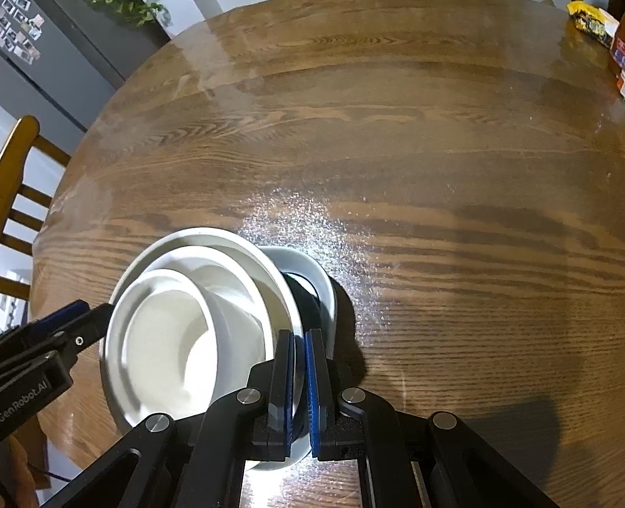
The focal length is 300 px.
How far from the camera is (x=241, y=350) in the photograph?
110mm

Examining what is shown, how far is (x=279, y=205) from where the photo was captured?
0.724 ft

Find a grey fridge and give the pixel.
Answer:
(13, 30)

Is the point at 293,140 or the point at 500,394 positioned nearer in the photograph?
the point at 500,394

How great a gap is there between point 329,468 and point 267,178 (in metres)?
0.217

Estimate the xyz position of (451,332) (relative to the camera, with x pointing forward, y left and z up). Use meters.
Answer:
(0.160, -0.084, -0.046)

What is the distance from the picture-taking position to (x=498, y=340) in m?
0.149

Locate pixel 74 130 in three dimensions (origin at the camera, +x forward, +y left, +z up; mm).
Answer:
(962, 1105, 594)

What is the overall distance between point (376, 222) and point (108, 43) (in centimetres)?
126.2

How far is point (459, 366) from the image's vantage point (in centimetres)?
15.1

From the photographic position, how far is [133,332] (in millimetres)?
129

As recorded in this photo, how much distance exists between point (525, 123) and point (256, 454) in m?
0.298

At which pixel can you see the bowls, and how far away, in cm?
(170,342), 13.9 cm

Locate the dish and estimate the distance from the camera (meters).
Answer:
(324, 282), 0.161 meters

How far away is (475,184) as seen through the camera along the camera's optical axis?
0.188m

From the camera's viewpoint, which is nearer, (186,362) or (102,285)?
(186,362)

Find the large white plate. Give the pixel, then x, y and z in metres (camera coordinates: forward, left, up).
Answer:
(203, 239), at (0.146, 0.056, 0.008)

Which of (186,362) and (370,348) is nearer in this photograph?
(186,362)

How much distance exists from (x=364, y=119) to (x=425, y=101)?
0.200ft

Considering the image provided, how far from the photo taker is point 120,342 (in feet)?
0.410

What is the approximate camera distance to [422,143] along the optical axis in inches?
8.31
